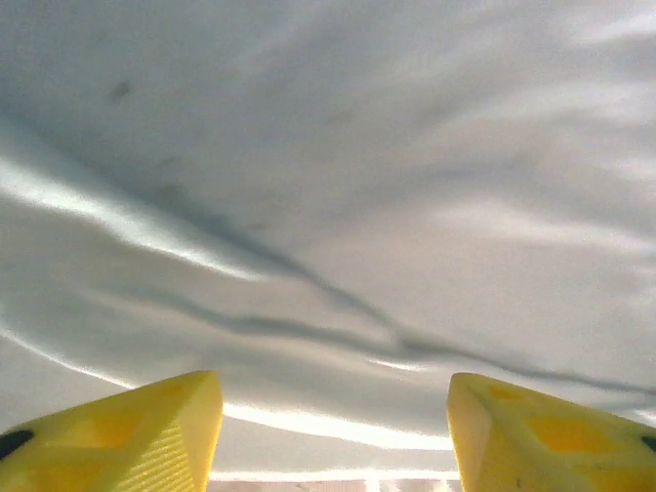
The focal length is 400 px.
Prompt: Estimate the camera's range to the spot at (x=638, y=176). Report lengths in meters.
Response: Somewhere near 0.160 m.

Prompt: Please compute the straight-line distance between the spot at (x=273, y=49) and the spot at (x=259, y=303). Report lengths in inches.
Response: ~3.0 in

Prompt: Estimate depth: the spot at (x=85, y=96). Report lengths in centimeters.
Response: The spot at (x=85, y=96) sits about 9.1 cm away.

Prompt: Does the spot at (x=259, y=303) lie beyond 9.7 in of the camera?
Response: No.

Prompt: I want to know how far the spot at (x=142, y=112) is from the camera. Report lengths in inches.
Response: The spot at (x=142, y=112) sits about 3.8 in away.

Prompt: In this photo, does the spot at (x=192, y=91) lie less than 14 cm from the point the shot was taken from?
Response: Yes.

